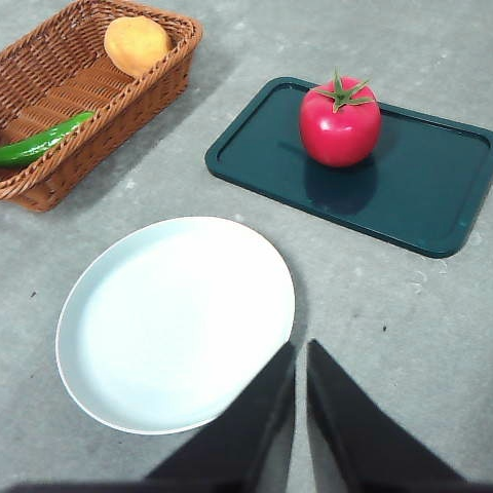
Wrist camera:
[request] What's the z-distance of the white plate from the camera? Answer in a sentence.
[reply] The picture puts the white plate at a depth of 0.376 m.
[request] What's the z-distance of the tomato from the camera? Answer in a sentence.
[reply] The picture puts the tomato at a depth of 0.405 m.
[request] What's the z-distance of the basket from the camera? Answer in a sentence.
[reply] The picture puts the basket at a depth of 0.558 m.
